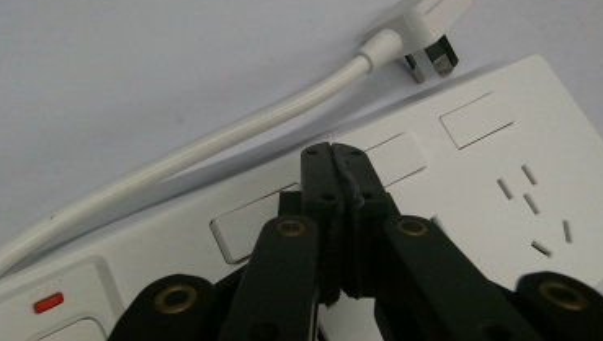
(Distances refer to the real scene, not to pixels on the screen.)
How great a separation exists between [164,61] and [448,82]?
126 mm

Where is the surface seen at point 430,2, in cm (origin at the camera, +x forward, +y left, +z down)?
(13.0, -4.8, -6.2)

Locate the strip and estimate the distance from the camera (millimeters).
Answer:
[531,139], 131 millimeters

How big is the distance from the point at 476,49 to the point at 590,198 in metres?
0.09

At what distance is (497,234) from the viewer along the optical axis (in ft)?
0.39

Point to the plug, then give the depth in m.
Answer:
(433, 7), 0.131 m

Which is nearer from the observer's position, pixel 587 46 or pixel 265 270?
pixel 265 270

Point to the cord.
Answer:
(205, 147)

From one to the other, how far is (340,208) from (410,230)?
0.02m

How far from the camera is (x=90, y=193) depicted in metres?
0.12

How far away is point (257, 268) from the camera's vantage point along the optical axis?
0.202 feet

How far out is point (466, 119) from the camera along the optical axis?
128mm

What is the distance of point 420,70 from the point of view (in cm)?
15.9

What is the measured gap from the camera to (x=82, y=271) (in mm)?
93

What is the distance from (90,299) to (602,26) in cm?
26.9

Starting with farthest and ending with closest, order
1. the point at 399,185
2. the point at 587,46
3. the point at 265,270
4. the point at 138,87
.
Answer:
the point at 587,46, the point at 138,87, the point at 399,185, the point at 265,270

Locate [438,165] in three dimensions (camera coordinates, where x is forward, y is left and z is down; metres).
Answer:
(0.121, -0.047, -0.002)

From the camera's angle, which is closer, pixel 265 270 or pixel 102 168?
pixel 265 270

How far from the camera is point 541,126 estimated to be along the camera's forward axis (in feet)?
0.44

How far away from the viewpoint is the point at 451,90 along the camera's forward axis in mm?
132
